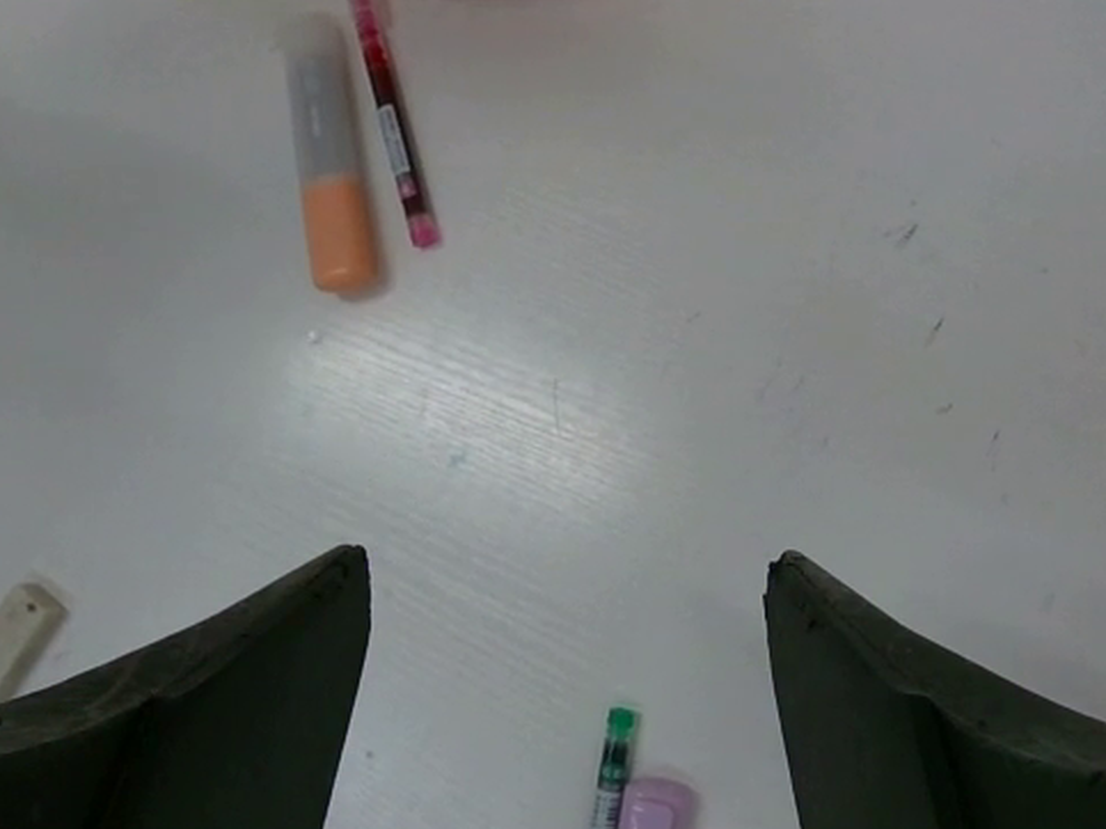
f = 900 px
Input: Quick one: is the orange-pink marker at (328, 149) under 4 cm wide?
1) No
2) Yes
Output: 2) Yes
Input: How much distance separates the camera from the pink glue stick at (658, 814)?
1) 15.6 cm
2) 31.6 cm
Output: 2) 31.6 cm
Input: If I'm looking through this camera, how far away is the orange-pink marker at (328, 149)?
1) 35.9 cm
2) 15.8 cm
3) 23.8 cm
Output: 1) 35.9 cm
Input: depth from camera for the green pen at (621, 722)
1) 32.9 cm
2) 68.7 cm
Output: 1) 32.9 cm
